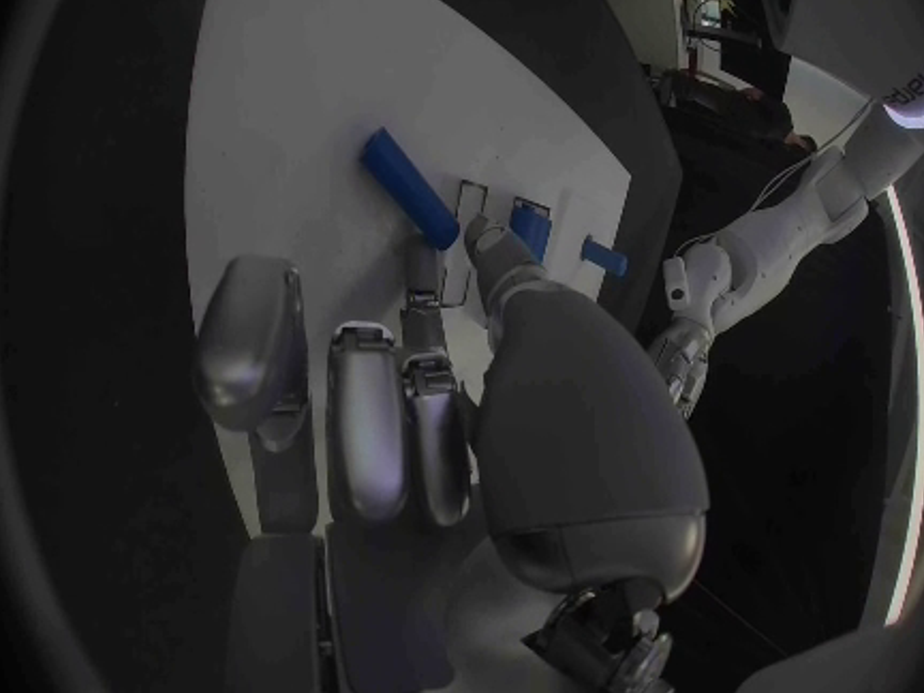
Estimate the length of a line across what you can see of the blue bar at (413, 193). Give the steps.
True size ≈ 5.4 cm
Opposite edges: (367, 139), (453, 240)
Size in pixels = √((453 - 367)² + (240 - 139)²) = 133 px
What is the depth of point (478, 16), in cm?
11.7
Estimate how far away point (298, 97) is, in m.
0.08
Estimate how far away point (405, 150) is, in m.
0.12
